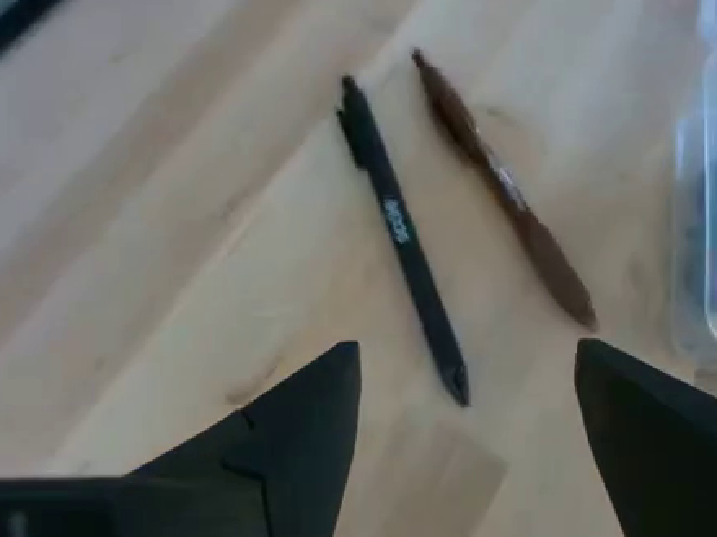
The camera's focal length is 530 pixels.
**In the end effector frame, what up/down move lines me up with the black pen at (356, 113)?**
up by 43 mm

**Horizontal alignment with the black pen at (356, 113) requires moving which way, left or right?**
left

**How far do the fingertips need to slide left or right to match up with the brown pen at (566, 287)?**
right by 40 mm

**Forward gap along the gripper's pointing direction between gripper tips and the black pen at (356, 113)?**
about 135 mm

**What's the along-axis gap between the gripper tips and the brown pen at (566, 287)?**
about 87 mm

